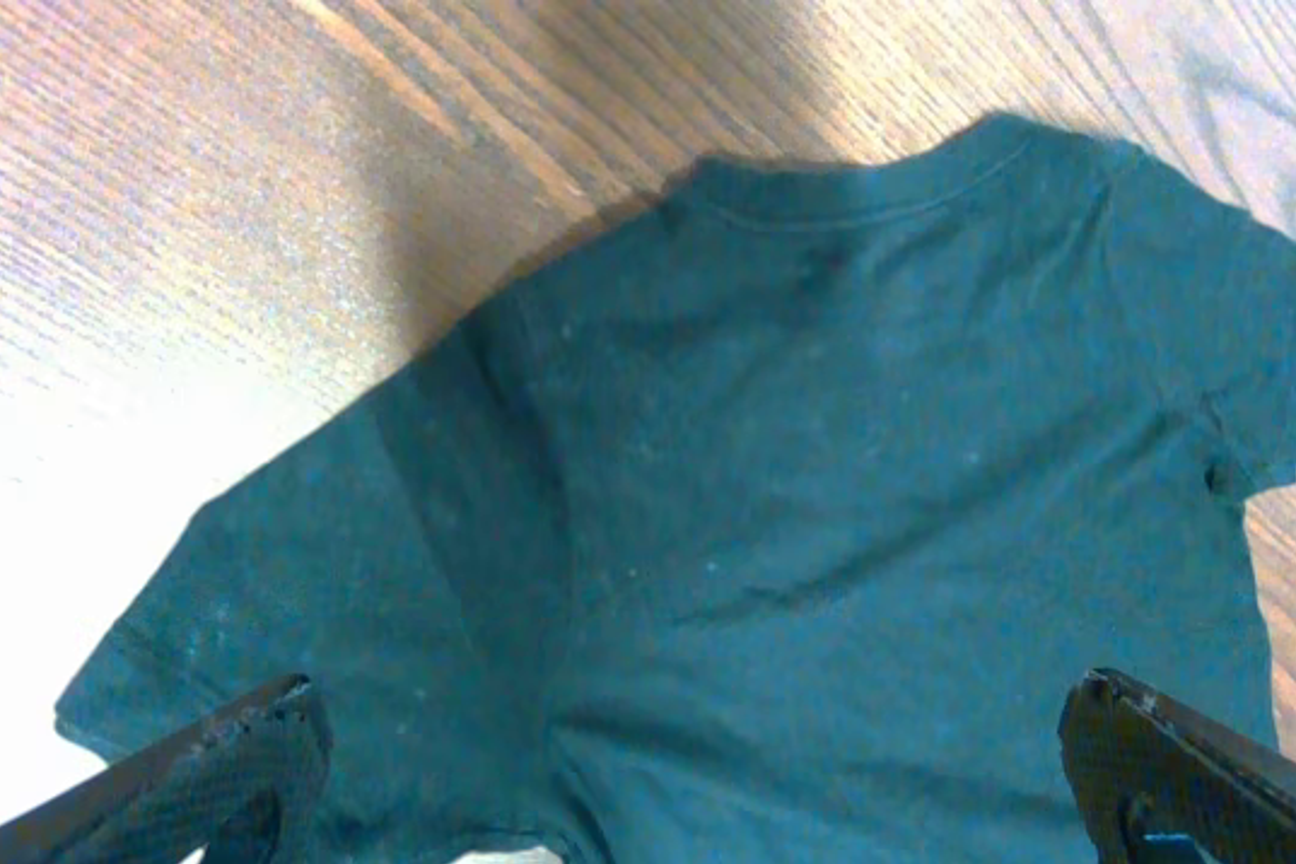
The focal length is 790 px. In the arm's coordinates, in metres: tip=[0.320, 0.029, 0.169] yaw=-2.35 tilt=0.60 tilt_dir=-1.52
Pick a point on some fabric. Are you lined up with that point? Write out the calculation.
Fabric: pixel (696, 570)
Going straight down, the gripper lands at: (469, 521)
Offset right in the picture ~ 0.081 m
Offset up in the picture ~ -0.022 m
Picture right, in the arm's axes = (cos(yaw), sin(yaw)) = (cos(-2.35), sin(-2.35)) = (-0.703, -0.711)
Picture up, in the arm's axes = (-sin(yaw), cos(yaw)) = (0.711, -0.703)
Move = offset right * picture right + offset up * picture up = 0.081 * (-0.703, -0.711) + (-0.022) * (0.711, -0.703) = (-0.073, -0.042) m
New position = tip + move = (0.320, 0.029) + (-0.073, -0.042) = (0.247, -0.013) m
Length of the move = sqrt((-0.073)**2 + (-0.042)**2) = 0.084 m
Lined up (within 0.02 m)? 0.084 >= 0.02, so no
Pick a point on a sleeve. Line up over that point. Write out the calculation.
Sleeve: pixel (1219, 285)
Going straight down, the gripper lands at: (469, 521)
Offset right in the picture ~ 0.378 m
Offset up in the picture ~ 0.105 m
Picture right, in the arm's axes = (cos(yaw), sin(yaw)) = (cos(-2.35), sin(-2.35)) = (-0.703, -0.711)
Picture up, in the arm's axes = (-sin(yaw), cos(yaw)) = (0.711, -0.703)
Move = offset right * picture right + offset up * picture up = 0.378 * (-0.703, -0.711) + 0.105 * (0.711, -0.703) = (-0.191, -0.343) m
New position = tip + move = (0.320, 0.029) + (-0.191, -0.343) = (0.129, -0.314) m
Length of the move = sqrt((-0.191)**2 + (-0.343)**2) = 0.393 m
Lined up to begin with (within 0.02 m)? 0.393 >= 0.02, so no
